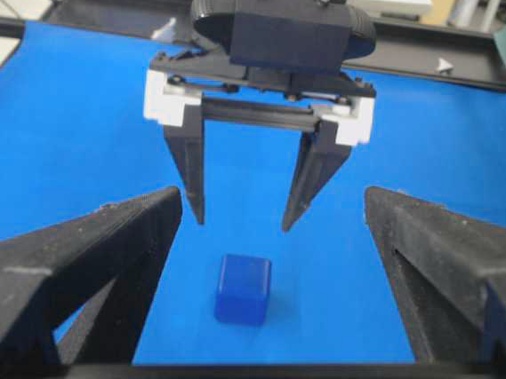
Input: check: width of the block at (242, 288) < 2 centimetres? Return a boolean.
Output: false
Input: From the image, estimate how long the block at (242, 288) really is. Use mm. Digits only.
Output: 54
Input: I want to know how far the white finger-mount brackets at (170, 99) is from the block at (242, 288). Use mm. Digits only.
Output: 178
